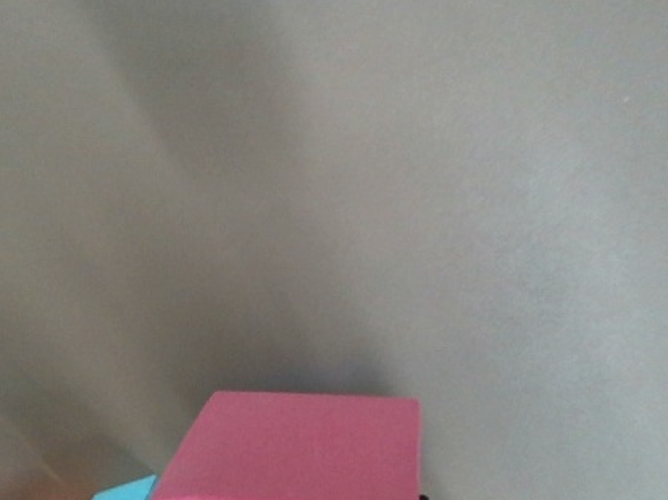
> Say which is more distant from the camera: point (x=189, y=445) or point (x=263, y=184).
Point (x=263, y=184)
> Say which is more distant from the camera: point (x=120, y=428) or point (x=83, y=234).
Point (x=120, y=428)
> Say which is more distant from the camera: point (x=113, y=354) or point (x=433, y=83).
Point (x=113, y=354)
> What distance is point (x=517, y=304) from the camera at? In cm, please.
Approximately 37 cm
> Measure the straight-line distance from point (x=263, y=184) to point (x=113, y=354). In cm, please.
Approximately 16 cm
